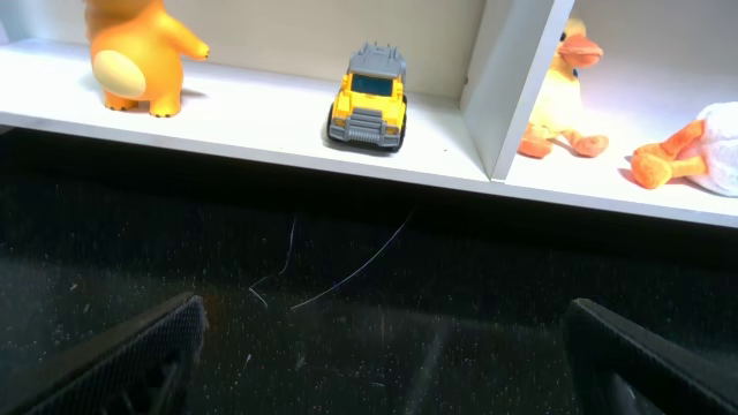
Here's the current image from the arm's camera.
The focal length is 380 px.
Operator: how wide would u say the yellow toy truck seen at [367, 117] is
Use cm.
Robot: 5.6
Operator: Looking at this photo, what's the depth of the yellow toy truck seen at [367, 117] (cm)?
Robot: 29.6
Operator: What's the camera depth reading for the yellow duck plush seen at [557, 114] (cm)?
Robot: 34.7
